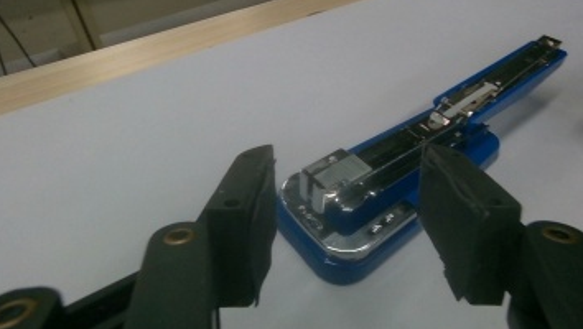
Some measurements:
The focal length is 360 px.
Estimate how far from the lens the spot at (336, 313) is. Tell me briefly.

14.4 cm.

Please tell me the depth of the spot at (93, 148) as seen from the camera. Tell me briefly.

Looks like 21.6 cm.

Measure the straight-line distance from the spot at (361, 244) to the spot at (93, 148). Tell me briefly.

approx 16.5 cm

